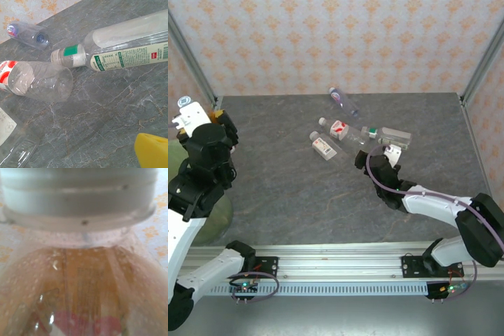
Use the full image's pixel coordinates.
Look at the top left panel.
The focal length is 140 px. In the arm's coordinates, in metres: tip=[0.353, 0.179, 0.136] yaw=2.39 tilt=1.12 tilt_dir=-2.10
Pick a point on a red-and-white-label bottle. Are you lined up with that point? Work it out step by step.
Red-and-white-label bottle: at (33, 78)
Going straight down, the gripper lands at: (104, 162)
Offset right in the picture ≈ -0.085 m
Offset up in the picture ≈ 0.123 m
Picture right, in the arm's axes = (cos(yaw), sin(yaw)) = (cos(2.39), sin(2.39)) = (-0.731, 0.683)
Picture up, in the arm's axes = (-sin(yaw), cos(yaw)) = (-0.683, -0.731)
Move = offset right × picture right + offset up × picture up = -0.085 × (-0.731, 0.683) + 0.123 × (-0.683, -0.731) = (-0.022, -0.148) m
Goal = tip + move = (0.353, 0.179) + (-0.022, -0.148) = (0.331, 0.031) m
Length of the move = √((-0.022)² + (-0.148)²) = 0.150 m
Lined up (within 0.02 m)? 0.150 ≥ 0.02, so no
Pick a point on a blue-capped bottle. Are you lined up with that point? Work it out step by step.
Blue-capped bottle: at (27, 34)
Going straight down, the gripper lands at: (104, 162)
Offset right in the picture ≈ -0.130 m
Offset up in the picture ≈ 0.282 m
Picture right, in the arm's axes = (cos(yaw), sin(yaw)) = (cos(2.39), sin(2.39)) = (-0.731, 0.683)
Picture up, in the arm's axes = (-sin(yaw), cos(yaw)) = (-0.683, -0.731)
Move = offset right × picture right + offset up × picture up = -0.130 × (-0.731, 0.683) + 0.282 × (-0.683, -0.731) = (-0.098, -0.295) m
Goal = tip + move = (0.353, 0.179) + (-0.098, -0.295) = (0.255, -0.116) m
Length of the move = √((-0.098)² + (-0.295)²) = 0.311 m
Lined up (within 0.02 m)? 0.311 ≥ 0.02, so no
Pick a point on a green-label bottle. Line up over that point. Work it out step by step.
Green-label bottle: at (128, 43)
Going straight down, the gripper lands at: (104, 162)
Offset right in the picture ≈ 0.068 m
Offset up in the picture ≈ 0.134 m
Picture right, in the arm's axes = (cos(yaw), sin(yaw)) = (cos(2.39), sin(2.39)) = (-0.731, 0.683)
Picture up, in the arm's axes = (-sin(yaw), cos(yaw)) = (-0.683, -0.731)
Move = offset right × picture right + offset up × picture up = 0.068 × (-0.731, 0.683) + 0.134 × (-0.683, -0.731) = (-0.141, -0.052) m
Goal = tip + move = (0.353, 0.179) + (-0.141, -0.052) = (0.212, 0.127) m
Length of the move = √((-0.141)² + (-0.052)²) = 0.150 m
Lined up before moving (within 0.02 m)? 0.150 ≥ 0.02, so no
